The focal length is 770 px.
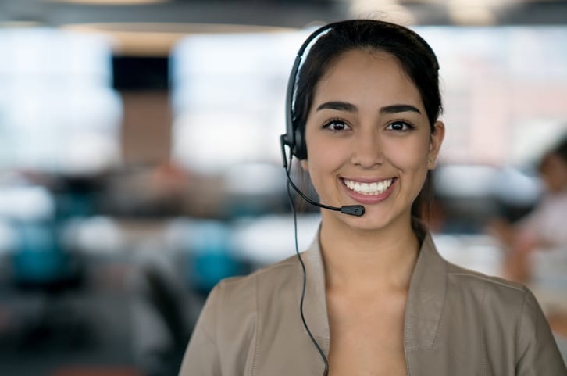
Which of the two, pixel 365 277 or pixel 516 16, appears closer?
pixel 365 277

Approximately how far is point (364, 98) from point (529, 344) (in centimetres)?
49

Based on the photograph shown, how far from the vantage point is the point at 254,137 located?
11953mm

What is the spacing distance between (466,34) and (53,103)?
6249mm

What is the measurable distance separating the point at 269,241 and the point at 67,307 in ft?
7.15

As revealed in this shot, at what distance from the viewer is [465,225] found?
8031 mm

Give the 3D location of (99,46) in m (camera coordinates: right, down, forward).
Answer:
(-2.67, -2.05, 11.16)

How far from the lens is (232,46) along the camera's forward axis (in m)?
11.6

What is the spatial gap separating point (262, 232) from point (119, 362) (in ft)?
4.32

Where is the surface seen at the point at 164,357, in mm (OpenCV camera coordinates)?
(-500, 711, 3227)

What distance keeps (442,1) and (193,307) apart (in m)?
3.01

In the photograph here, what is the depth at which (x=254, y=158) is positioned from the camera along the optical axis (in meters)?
11.7

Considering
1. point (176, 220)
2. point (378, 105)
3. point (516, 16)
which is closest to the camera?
point (378, 105)

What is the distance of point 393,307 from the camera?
135 cm

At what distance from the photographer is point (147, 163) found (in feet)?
32.6

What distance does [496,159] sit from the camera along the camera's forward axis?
10633 millimetres

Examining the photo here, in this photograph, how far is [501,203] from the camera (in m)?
8.54

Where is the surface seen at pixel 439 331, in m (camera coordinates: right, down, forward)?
(0.26, 0.24, 1.30)

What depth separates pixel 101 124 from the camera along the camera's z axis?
460 inches

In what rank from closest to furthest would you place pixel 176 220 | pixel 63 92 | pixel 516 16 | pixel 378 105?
1. pixel 378 105
2. pixel 176 220
3. pixel 516 16
4. pixel 63 92

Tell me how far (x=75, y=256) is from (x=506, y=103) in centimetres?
749

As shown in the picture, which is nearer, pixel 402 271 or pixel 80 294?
pixel 402 271

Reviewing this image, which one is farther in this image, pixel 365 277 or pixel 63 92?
pixel 63 92
